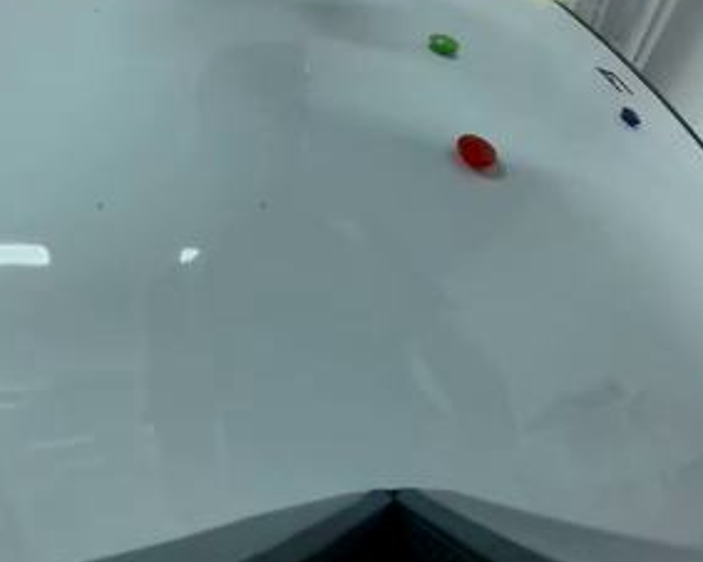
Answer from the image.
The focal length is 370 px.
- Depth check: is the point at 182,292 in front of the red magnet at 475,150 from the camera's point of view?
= Yes
